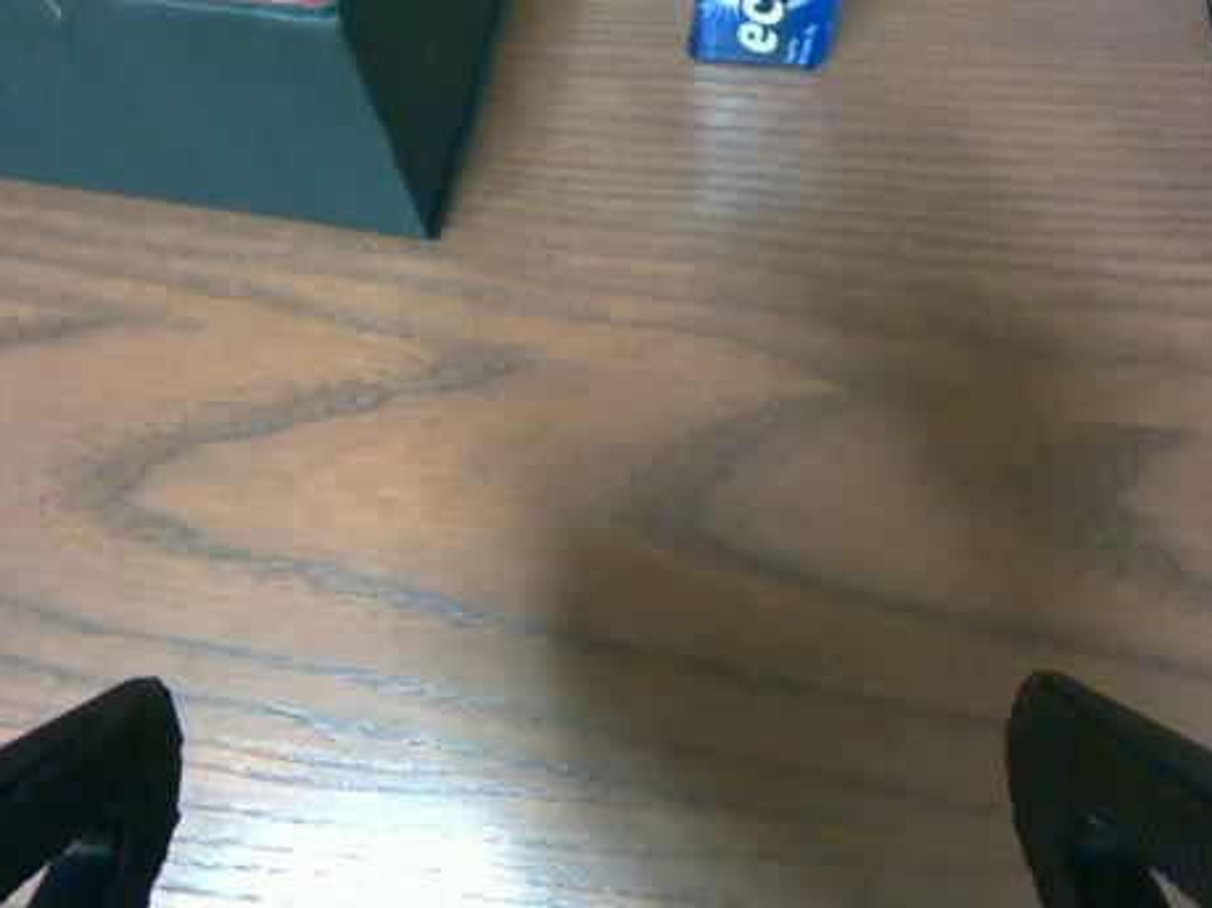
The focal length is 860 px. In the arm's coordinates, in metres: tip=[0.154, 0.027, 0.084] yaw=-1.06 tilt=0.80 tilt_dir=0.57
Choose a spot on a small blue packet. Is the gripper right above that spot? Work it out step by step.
Small blue packet: pixel (767, 1)
Where the gripper would land: (608, 751)
Gap right in the image ≈ 0.044 m
Gap up in the image ≈ 0.184 m
Image right, in the arm's axes = (cos(yaw), sin(yaw)) = (cos(-1.06), sin(-1.06)) = (0.489, -0.872)
Image up, in the arm's axes = (-sin(yaw), cos(yaw)) = (0.872, 0.489)
Move = gap right × image right + gap up × image up = 0.044 × (0.489, -0.872) + 0.184 × (0.872, 0.489) = (0.182, 0.052) m
Target = tip + move = (0.154, 0.027) + (0.182, 0.052) = (0.336, 0.079) m
Distance to move = √(0.182² + 0.052²) = 0.189 m
Lined up (within 0.02 m)? 0.189 ≥ 0.02, so no
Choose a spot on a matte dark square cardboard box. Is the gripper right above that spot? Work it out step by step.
Matte dark square cardboard box: pixel (286, 112)
Where the gripper would land: (608, 751)
Gap right in the image ≈ -0.069 m
Gap up in the image ≈ 0.131 m
Image right, in the arm's axes = (cos(yaw), sin(yaw)) = (cos(-1.06), sin(-1.06)) = (0.489, -0.872)
Image up, in the arm's axes = (-sin(yaw), cos(yaw)) = (0.872, 0.489)
Move = gap right × image right + gap up × image up = -0.069 × (0.489, -0.872) + 0.131 × (0.872, 0.489) = (0.080, 0.124) m
Target = tip + move = (0.154, 0.027) + (0.080, 0.124) = (0.234, 0.151) m
Distance to move = √(0.080² + 0.124²) = 0.148 m
Lined up (within 0.02 m)? 0.148 ≥ 0.02, so no
